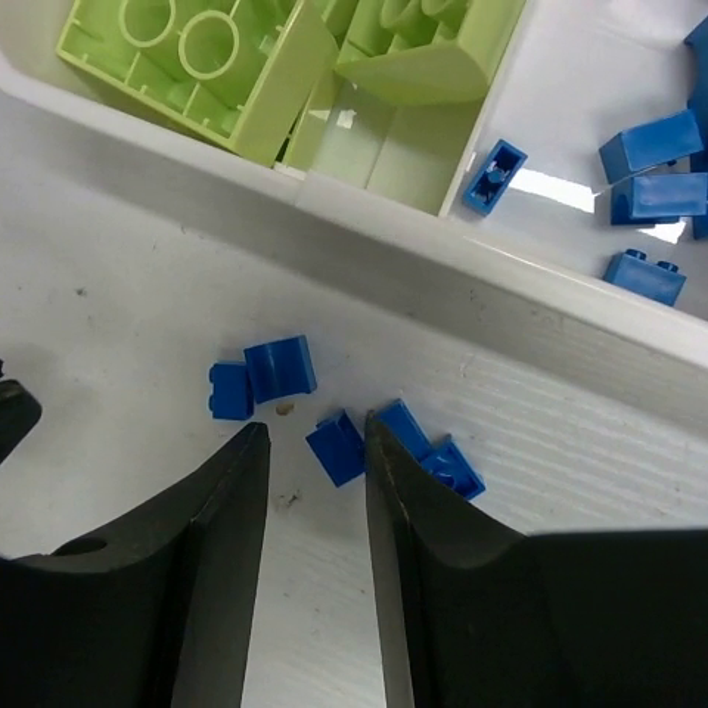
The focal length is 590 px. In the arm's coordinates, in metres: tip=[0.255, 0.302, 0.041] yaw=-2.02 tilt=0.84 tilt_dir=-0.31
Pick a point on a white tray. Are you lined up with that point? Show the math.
White tray: pixel (348, 221)
Where the gripper would land, going straight down: (318, 431)
Gap right in the picture ≈ 0.016 m
Gap up in the picture ≈ 0.044 m
Picture right, in the arm's axes = (cos(yaw), sin(yaw)) = (cos(-2.02), sin(-2.02)) = (-0.434, -0.901)
Picture up, in the arm's axes = (-sin(yaw), cos(yaw)) = (0.901, -0.434)
Move = gap right * picture right + gap up * picture up = 0.016 * (-0.434, -0.901) + 0.044 * (0.901, -0.434) = (0.033, -0.034) m
Target = tip + move = (0.255, 0.302) + (0.033, -0.034) = (0.288, 0.268) m
Length of the move = sqrt(0.033^2 + (-0.034)^2) = 0.047 m
Lined up (within 0.02 m)? 0.047 >= 0.02, so no
